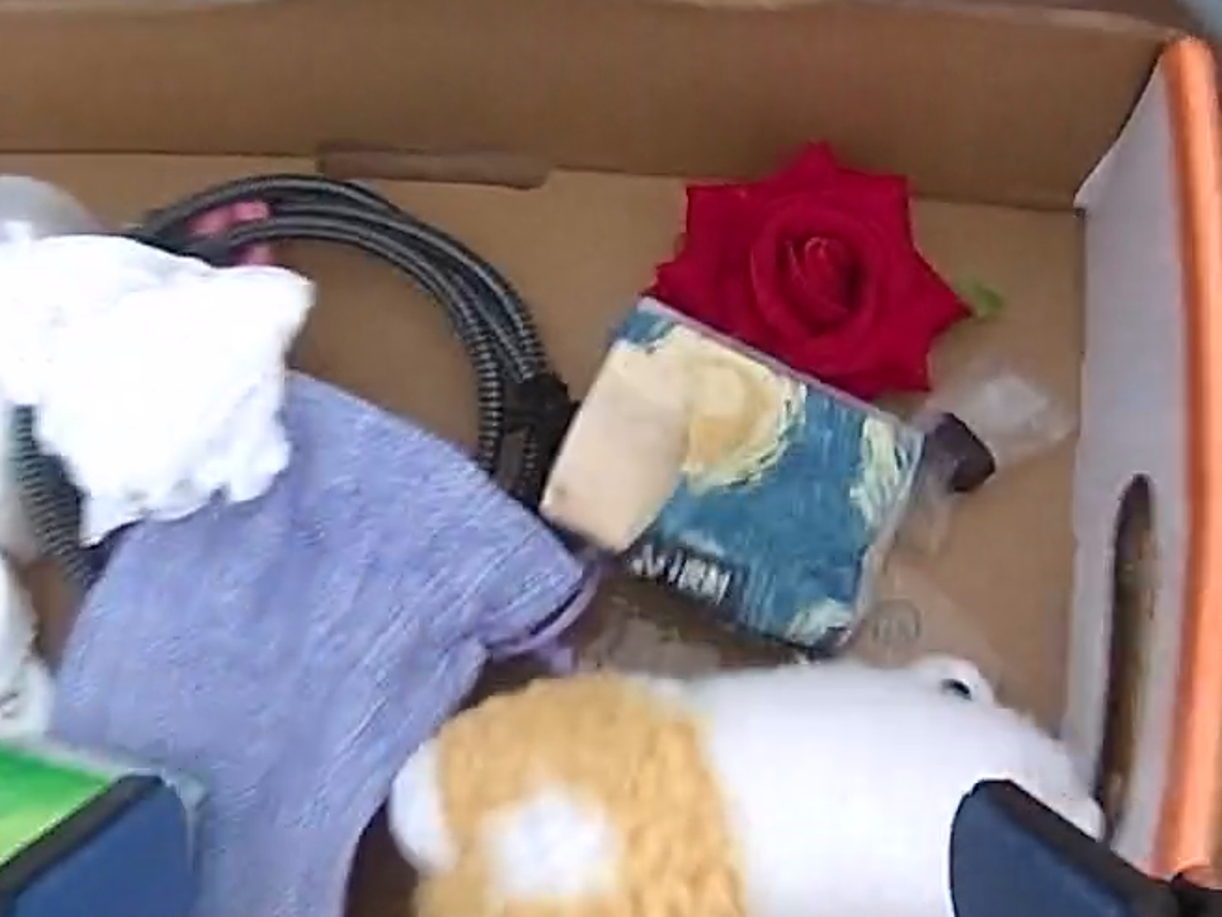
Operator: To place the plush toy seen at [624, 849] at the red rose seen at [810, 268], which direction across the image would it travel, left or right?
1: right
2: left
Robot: 1
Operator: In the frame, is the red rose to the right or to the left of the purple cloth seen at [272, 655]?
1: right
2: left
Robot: 1
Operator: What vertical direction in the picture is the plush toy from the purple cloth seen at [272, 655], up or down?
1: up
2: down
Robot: 2
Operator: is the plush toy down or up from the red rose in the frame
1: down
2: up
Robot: 1
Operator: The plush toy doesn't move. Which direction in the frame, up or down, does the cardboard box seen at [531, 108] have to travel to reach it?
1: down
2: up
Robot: 1
